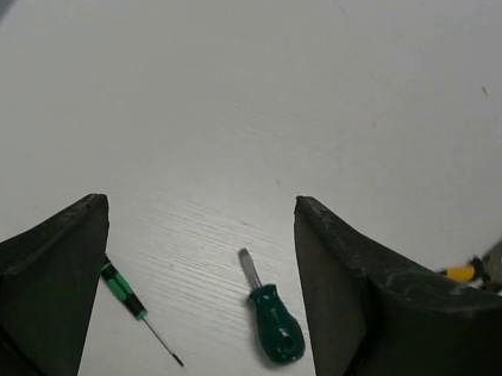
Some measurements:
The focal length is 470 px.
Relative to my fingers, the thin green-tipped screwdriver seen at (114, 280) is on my left.
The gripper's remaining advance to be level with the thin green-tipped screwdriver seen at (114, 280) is 3.0 in.
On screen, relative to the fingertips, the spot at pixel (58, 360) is lower.
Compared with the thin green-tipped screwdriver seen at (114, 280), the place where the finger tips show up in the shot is higher.
